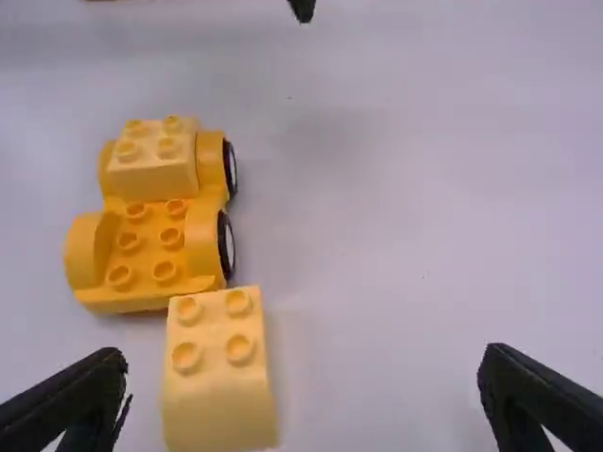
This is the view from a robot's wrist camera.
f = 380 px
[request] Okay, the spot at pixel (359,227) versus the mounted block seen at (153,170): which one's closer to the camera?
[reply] The mounted block seen at (153,170) sits closer.
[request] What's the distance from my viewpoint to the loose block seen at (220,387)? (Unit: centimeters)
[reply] Roughly 11.2 cm.
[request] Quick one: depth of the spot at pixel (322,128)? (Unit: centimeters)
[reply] Its depth is about 23.0 cm.
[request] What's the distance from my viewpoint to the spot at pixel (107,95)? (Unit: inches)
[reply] It's 10.5 in away.
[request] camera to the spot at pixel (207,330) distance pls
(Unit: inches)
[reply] 4.8 in from the camera.
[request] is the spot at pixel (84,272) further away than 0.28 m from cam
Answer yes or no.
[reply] no
